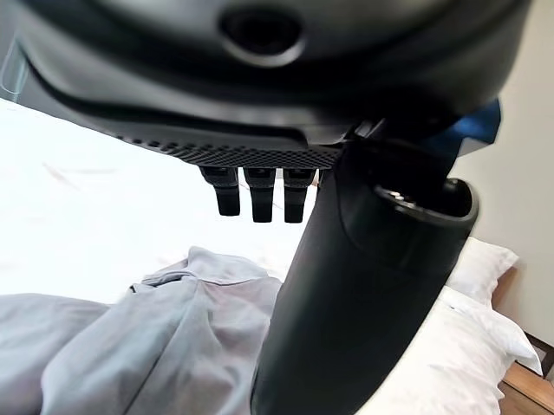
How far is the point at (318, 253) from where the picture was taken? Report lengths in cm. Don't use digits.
Eight centimetres.

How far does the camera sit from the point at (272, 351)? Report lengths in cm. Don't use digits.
Ten centimetres.

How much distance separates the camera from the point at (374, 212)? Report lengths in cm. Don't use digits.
Six centimetres.

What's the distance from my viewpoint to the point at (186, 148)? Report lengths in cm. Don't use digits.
Eight centimetres.

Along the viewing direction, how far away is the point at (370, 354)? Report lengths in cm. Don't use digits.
Eight centimetres.

